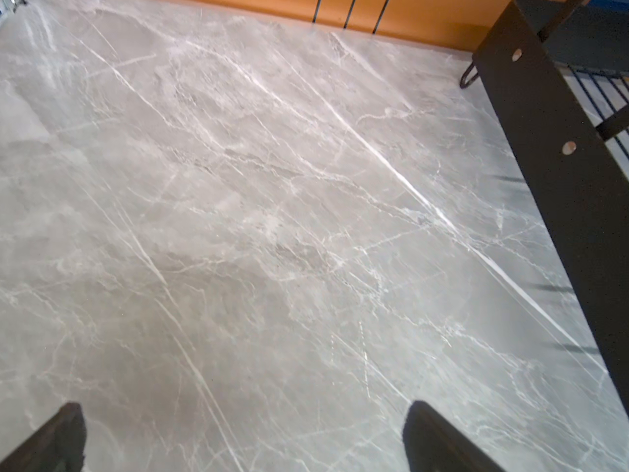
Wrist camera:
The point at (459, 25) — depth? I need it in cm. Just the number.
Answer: 41.4
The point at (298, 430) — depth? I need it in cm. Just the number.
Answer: 17.8
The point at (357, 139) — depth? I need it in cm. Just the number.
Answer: 29.4
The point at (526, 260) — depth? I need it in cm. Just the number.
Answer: 28.0
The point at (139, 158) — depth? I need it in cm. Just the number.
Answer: 22.2
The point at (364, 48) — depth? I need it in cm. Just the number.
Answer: 35.9
